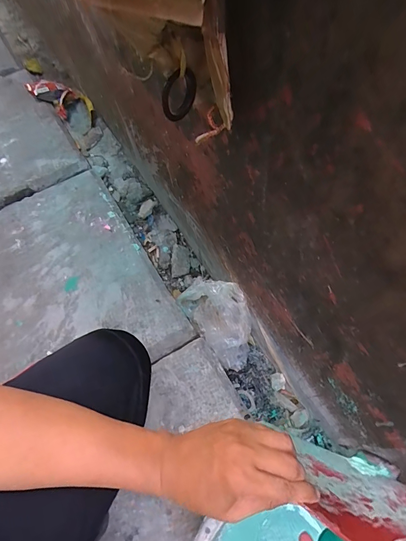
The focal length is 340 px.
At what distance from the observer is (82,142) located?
109.1 centimetres

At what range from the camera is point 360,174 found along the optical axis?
25.1cm

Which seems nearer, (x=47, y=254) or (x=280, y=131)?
(x=280, y=131)

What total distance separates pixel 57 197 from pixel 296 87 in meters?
0.854

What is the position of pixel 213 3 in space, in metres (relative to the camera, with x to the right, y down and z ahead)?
(0.009, -0.223, 0.281)

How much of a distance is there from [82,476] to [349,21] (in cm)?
40.7

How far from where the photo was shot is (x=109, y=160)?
1052 mm

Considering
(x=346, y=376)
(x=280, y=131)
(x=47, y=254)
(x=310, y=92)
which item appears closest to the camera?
(x=310, y=92)

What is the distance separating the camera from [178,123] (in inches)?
21.43

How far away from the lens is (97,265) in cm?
82.0

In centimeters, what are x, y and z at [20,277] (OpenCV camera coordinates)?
(-45.8, 1.6, 84.2)

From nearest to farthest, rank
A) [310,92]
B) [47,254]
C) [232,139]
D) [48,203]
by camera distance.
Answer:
[310,92] < [232,139] < [47,254] < [48,203]

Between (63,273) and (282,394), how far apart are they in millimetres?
585

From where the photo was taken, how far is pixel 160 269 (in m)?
0.888

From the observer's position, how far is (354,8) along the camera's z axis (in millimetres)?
191

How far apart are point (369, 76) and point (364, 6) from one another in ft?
0.118

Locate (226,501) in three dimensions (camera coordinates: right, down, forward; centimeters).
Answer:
(2.0, 20.0, 29.0)

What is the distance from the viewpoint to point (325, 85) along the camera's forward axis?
0.785 ft

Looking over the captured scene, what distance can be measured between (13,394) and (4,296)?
57.1 cm

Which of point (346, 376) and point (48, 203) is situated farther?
point (48, 203)

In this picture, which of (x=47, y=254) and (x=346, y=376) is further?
(x=47, y=254)

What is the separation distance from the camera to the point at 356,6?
18.9 cm

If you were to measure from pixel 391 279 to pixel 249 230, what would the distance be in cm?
23.5
